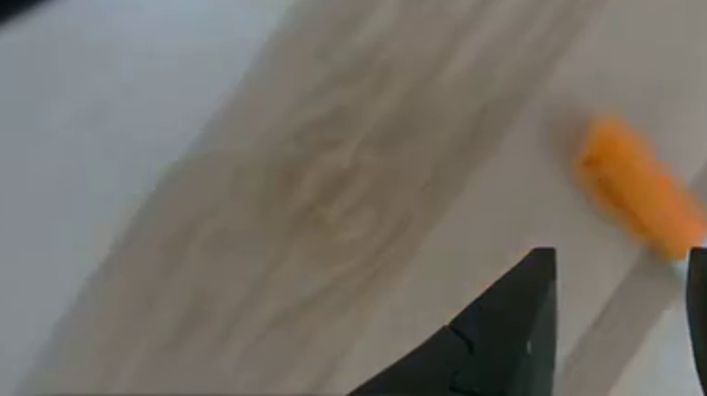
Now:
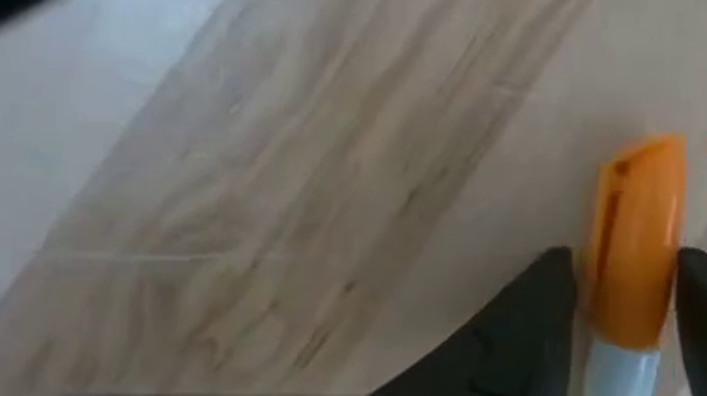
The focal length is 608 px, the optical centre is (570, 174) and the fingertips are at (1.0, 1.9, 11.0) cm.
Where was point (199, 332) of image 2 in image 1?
[310, 210]
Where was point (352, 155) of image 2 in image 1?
[428, 90]
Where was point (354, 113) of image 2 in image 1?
[428, 64]
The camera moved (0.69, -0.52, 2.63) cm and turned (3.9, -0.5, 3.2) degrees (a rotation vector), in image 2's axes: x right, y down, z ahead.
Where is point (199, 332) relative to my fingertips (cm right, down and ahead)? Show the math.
In image 1: (310, 210)
Lens distortion: small
Corrected for the turn = (310, 210) rotated by (-3.9, 0.5, -3.2) degrees = (318, 266)
Disparity in x = 318 - 199 = 119 px
Pixels from centre = 318 - 570 = -252 px
Depth = (focal length * move right - pixels from centre * move ahead) / disparity = (608 * 0.69 - (-252) * 2.63) / 119 = (419.52 - (-662.76)) / 119 = 1082.28 / 119 = 9.1 cm
Right of the camera = (x - centre x) * depth / focal length = (199 - 570) * 9.1 / 608 = -5.6 cm
Down from the camera = (y - centre y) * depth / focal length = (332 - 174) * 9.1 / 608 = 2.4 cm
Offset = (right, down, depth) - fingertips = (-5.6, 2.4, 9.1) - (1.0, 1.9, 11.0) = (-6.6, 0.5, -1.9) cm
If I closed now, would that point be between the fingertips? no
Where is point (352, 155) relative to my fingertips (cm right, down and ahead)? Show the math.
In image 1: (428, 90)
Lens distortion: small
Corrected for the turn = (428, 90) rotated by (-3.9, 0.5, -3.2) degrees = (431, 140)
Disparity in x = 431 - 352 = 79 px
Pixels from centre = 431 - 570 = -139 px
Depth = (focal length * move right - pixels from centre * move ahead) / disparity = (608 * 0.69 - (-139) * 2.63) / 79 = (419.52 - (-365.57)) / 79 = 785.09 / 79 = 9.9 cm
Right of the camera = (x - centre x) * depth / focal length = (352 - 570) * 9.9 / 608 = -3.5 cm
Down from the camera = (y - centre y) * depth / focal length = (155 - 174) * 9.9 / 608 = -0.3 cm
Offset = (right, down, depth) - fingertips = (-3.5, -0.3, 9.9) - (1.0, 1.9, 11.0) = (-4.5, -2.2, -1.1) cm
If I closed now, would that point be between the fingertips? no
